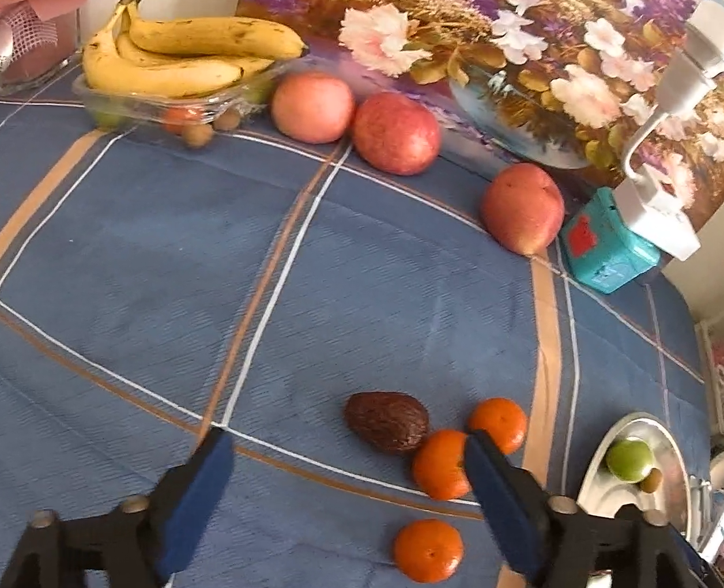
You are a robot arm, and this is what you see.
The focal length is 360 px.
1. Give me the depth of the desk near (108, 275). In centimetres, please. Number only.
17.9
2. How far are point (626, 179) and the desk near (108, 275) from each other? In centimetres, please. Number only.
41.9
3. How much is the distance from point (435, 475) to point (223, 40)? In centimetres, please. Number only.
33.0
